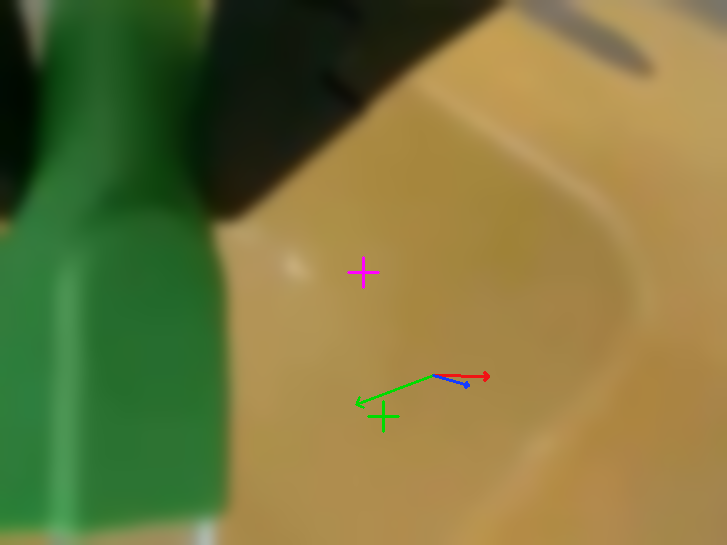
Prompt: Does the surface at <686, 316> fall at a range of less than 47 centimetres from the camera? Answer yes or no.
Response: yes

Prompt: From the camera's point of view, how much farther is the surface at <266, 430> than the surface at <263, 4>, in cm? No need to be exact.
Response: I'd say 14 centimetres.

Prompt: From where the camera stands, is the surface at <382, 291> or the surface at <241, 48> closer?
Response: Should be the surface at <241, 48>.

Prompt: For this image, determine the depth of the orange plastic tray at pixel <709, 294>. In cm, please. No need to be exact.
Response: Close to 18 centimetres.

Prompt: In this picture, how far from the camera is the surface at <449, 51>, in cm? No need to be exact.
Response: 20 centimetres or so.

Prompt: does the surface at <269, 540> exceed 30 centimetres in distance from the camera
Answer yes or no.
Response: no

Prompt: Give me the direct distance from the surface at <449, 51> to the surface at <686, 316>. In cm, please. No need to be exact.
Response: Approximately 7 centimetres.

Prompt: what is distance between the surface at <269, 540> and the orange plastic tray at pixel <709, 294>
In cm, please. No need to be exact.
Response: I'd say 11 centimetres.

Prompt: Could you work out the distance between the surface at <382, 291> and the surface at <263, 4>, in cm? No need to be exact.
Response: About 14 centimetres, straight-line.

